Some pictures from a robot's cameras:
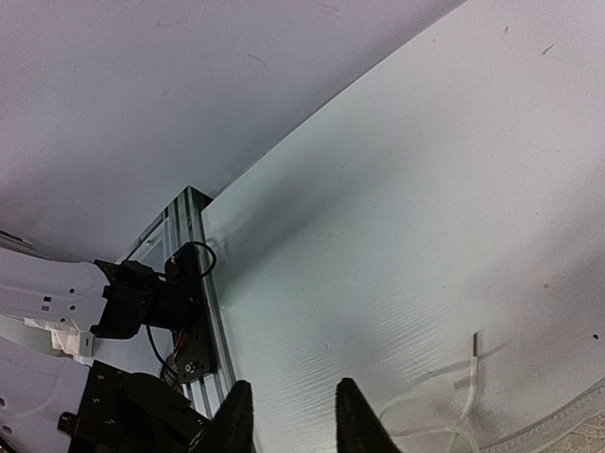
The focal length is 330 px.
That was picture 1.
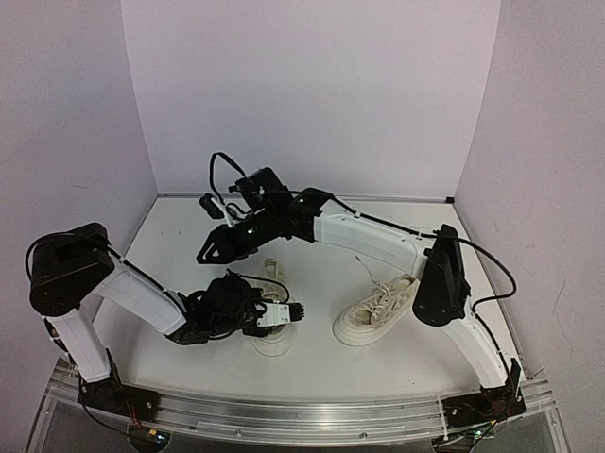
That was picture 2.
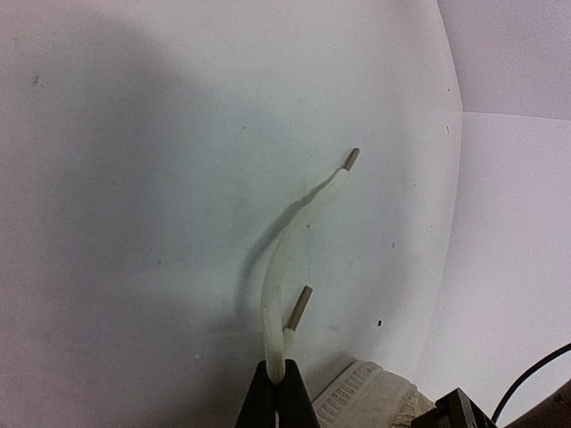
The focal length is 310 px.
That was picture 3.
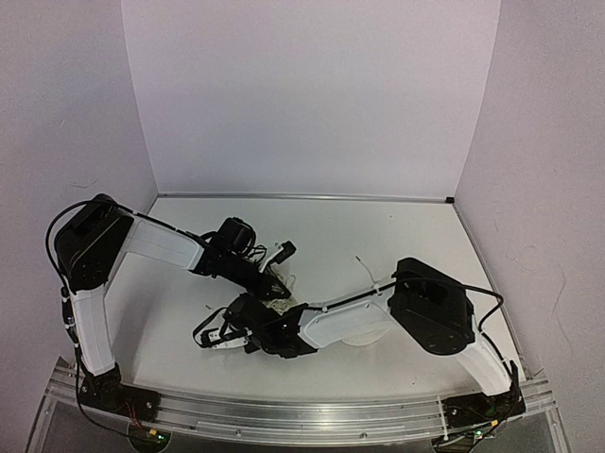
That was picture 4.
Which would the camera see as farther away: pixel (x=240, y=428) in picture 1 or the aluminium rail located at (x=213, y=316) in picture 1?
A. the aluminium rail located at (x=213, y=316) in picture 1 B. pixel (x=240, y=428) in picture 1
A.
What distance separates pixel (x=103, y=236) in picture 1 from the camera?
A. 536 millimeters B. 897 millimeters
A.
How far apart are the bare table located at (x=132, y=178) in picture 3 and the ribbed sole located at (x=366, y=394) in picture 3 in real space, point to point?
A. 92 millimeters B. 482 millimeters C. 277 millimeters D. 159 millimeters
D.
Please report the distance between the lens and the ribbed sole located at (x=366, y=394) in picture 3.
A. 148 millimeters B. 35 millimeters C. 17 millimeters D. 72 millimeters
A.
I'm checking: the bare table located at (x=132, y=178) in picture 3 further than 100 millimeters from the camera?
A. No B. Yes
A.
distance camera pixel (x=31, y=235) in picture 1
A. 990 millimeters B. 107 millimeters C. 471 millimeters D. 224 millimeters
C.
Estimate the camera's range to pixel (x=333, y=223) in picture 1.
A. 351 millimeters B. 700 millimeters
A.
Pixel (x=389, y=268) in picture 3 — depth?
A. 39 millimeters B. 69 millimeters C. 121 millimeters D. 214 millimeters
D.
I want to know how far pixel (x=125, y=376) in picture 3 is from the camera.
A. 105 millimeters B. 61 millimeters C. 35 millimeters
B.
